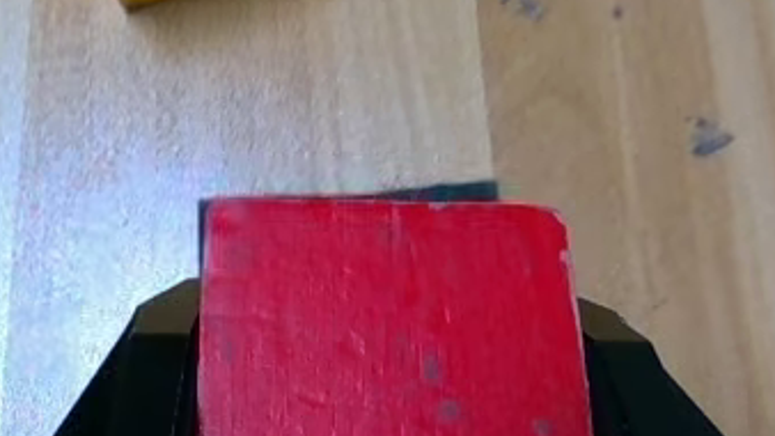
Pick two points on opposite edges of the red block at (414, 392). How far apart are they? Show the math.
Actual size ≈ 4.5 cm
Opposite edges: (198, 392), (588, 392)
Size in the image = 588 − 198 = 390 px
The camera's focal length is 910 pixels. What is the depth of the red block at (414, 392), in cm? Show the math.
Depth = focal length × actual size / size in the image = 910 × 4.5 / 390 = 10.5 cm
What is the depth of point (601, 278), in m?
0.143
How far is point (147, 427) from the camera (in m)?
0.096
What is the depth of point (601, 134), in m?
0.151
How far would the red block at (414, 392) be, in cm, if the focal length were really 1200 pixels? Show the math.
Depth = focal length × actual size / size in the image = 1200 × 4.5 / 390 = 13.8 cm
